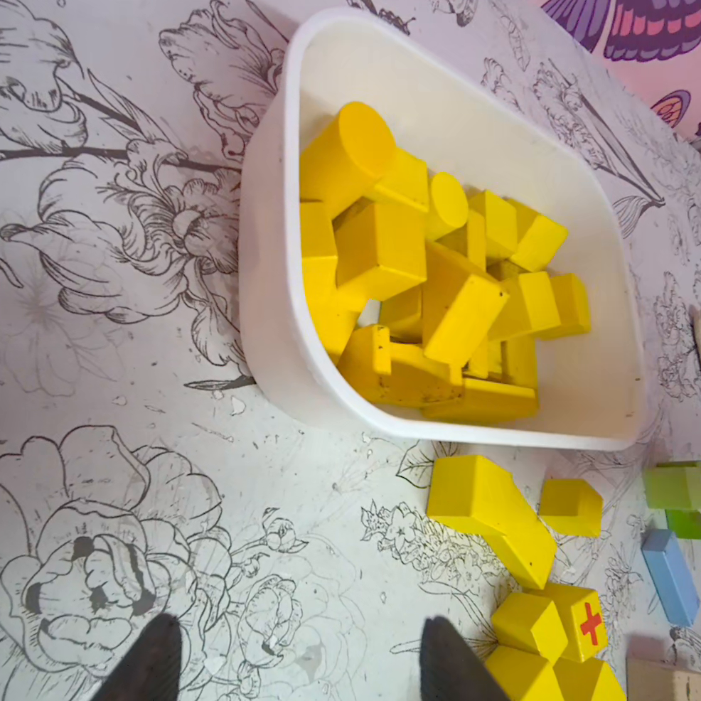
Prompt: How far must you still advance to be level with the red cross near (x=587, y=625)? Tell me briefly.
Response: 115 mm from the fingertips.

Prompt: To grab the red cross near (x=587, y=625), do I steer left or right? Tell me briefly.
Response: Easy: right.

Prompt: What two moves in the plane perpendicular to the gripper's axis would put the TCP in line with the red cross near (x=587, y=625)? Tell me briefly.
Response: You'd move 157 mm to the right and 148 mm down.

